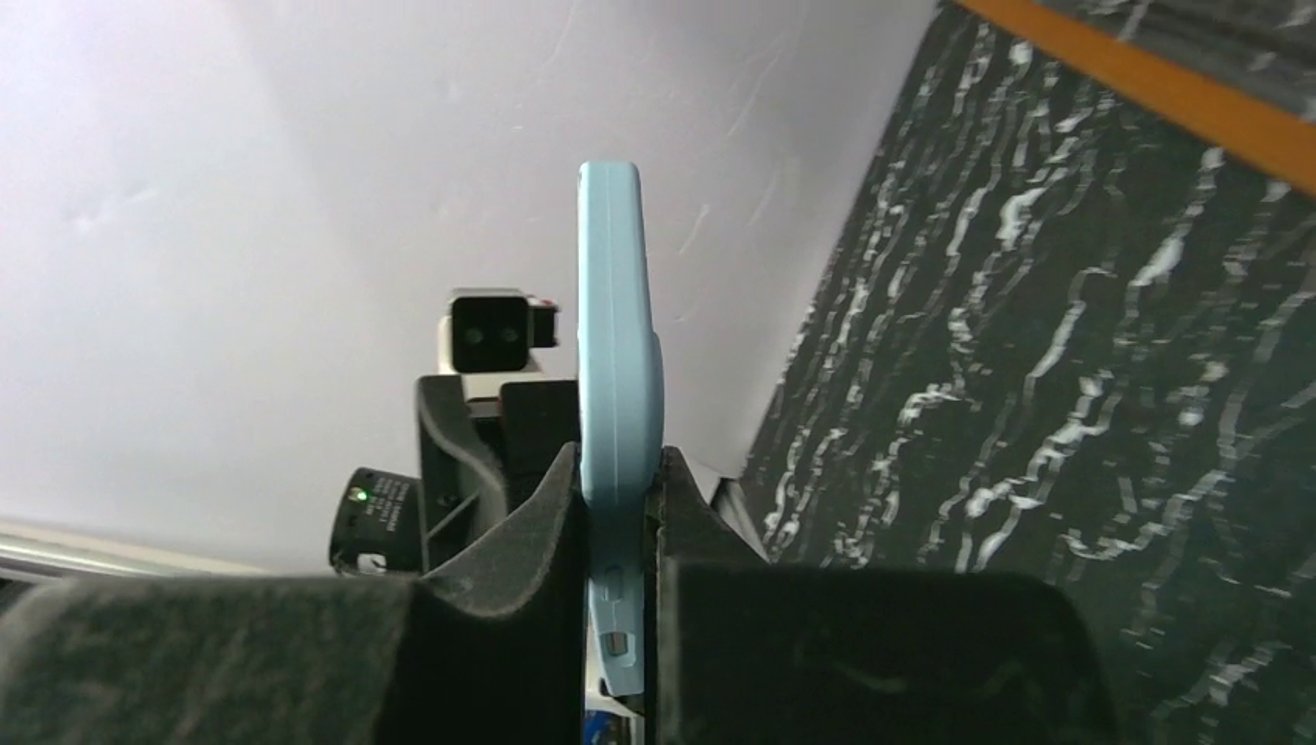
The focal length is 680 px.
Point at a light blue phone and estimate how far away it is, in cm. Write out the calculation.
Pixel: (615, 332)
Opposite edges: (581, 429), (663, 427)
Size in the image = √((663 − 581)² + (429 − 427)²) = 82 px
Physical size ≈ 1.3 cm
Distance = focal length × physical size / size in the image = 680 × 1.3 / 82 = 10.8 cm
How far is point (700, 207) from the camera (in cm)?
70.3
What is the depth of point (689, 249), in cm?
71.7
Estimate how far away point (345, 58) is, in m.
0.616
